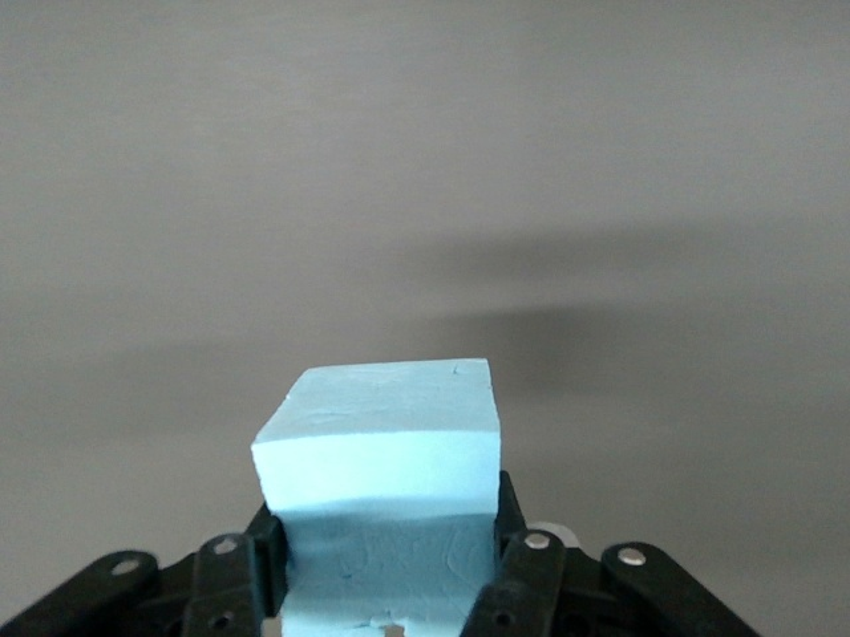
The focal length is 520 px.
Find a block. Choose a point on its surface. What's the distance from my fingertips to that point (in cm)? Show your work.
Where the fingertips would meet: pixel (396, 518), depth: about 16.4 cm
Block: pixel (376, 457), depth: about 11.6 cm
Forward = object depth - fingertip depth = 11.6 - 16.4 = -4.8 cm
Right of the fingertips: about -0.2 cm
Down from the fingertips: about -3.2 cm
Total distance = sqrt(forward^2 + right^2 + down^2) = sqrt((-4.8)^2 + (-0.2)^2 + (-3.2)^2) = 5.8 cm
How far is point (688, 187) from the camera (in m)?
0.346
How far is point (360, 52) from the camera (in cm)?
31.9
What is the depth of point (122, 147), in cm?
33.5
